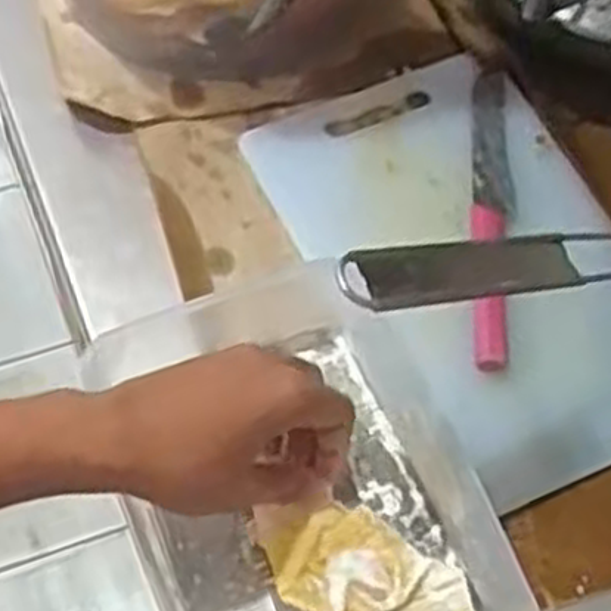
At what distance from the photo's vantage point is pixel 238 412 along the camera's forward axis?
488 millimetres

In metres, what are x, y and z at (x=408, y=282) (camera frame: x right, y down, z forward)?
(0.043, -0.009, 0.447)

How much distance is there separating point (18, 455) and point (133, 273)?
0.972ft

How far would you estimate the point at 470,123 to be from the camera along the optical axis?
71.9cm

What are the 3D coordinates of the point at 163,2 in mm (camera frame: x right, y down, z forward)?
(-90, -191, 690)

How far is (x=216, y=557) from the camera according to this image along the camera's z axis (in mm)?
573

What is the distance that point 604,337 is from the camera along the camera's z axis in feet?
2.083

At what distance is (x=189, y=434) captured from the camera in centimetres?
46.9

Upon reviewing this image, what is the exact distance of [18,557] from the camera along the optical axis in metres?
1.470

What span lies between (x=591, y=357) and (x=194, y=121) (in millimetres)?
301

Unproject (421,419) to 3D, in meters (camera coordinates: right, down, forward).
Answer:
(0.061, 0.061, 0.562)

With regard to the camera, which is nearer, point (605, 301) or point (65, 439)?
point (65, 439)

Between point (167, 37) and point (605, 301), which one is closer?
point (605, 301)

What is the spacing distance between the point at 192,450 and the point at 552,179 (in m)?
0.363

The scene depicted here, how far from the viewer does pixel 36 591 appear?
1441 millimetres

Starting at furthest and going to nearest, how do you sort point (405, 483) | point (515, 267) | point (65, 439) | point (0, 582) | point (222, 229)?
point (0, 582)
point (222, 229)
point (405, 483)
point (515, 267)
point (65, 439)

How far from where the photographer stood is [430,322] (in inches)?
24.57

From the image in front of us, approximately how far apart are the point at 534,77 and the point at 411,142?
0.112 m

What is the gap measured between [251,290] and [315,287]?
4.0 centimetres

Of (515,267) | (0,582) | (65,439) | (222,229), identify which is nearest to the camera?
(65,439)

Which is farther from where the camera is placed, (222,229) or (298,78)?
(298,78)

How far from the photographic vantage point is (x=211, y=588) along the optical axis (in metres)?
0.565

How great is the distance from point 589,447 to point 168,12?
377 millimetres
